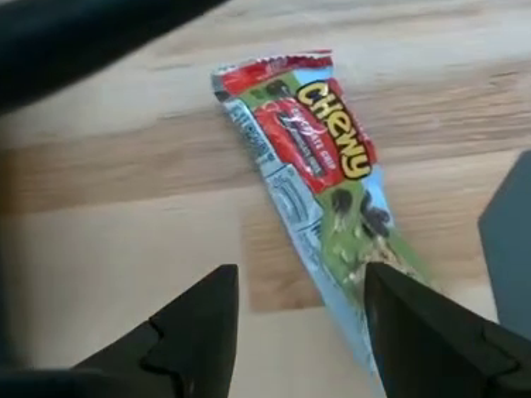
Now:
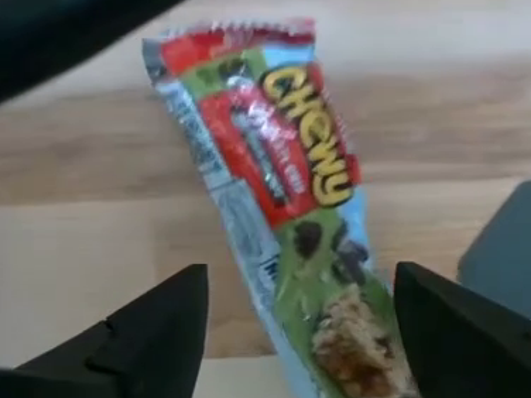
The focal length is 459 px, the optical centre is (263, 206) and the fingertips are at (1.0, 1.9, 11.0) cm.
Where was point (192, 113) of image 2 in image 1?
[250, 120]
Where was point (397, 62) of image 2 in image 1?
[410, 71]
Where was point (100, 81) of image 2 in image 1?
[186, 104]
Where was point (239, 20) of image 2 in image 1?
[276, 55]
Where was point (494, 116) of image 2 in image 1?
[493, 104]
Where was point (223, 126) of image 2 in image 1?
[273, 127]
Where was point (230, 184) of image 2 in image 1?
[281, 169]
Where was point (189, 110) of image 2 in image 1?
[248, 118]
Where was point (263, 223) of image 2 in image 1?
[307, 194]
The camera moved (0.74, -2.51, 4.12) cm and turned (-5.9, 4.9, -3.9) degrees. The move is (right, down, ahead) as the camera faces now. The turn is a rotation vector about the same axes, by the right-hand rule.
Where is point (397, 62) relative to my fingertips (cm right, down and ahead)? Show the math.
In image 1: (410, 71)
Lens distortion: small
With the camera's turn undone = (410, 71) rotated by (5.9, -4.9, 3.9) degrees = (383, 31)
Disparity in y = 31 - 62 = -31 px
Pixels from centre = 31 - 206 = -175 px
Depth = (focal length * move down - pixels from centre * move ahead) / disparity = (459 * (-2.51) - (-175) * 4.12) / (-31) = (-1152.09 - (-721)) / (-31) = -431.09 / (-31) = 13.9 cm
Right of the camera = (x - centre x) * depth / focal length = (397 - 263) * 13.9 / 459 = 4.1 cm
Down from the camera = (y - centre y) * depth / focal length = (62 - 206) * 13.9 / 459 = -4.4 cm
From the fingertips = (right, down, depth) - fingertips = (4.1, -4.4, 13.9) - (1.0, 1.9, 11.0) = (3.1, -6.3, 2.9) cm
Is that point where the fingertips would close? no
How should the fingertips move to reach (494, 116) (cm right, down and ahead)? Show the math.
In image 1: (493, 104)
Lens distortion: small
With the camera's turn undone = (493, 104) rotated by (5.9, -4.9, 3.9) degrees = (459, 73)
Disparity in y = 73 - 116 = -43 px
Pixels from centre = 73 - 206 = -133 px
Depth = (focal length * move down - pixels from centre * move ahead) / disparity = (459 * (-2.51) - (-133) * 4.12) / (-43) = (-1152.09 - (-547.96)) / (-43) = -604.13 / (-43) = 14.0 cm
Right of the camera = (x - centre x) * depth / focal length = (494 - 263) * 14.0 / 459 = 7.0 cm
Down from the camera = (y - centre y) * depth / focal length = (116 - 206) * 14.0 / 459 = -2.7 cm
From the fingertips = (right, down, depth) - fingertips = (7.0, -2.7, 14.0) - (1.0, 1.9, 11.0) = (6.0, -4.6, 3.0) cm
Is that point where the fingertips would close? no
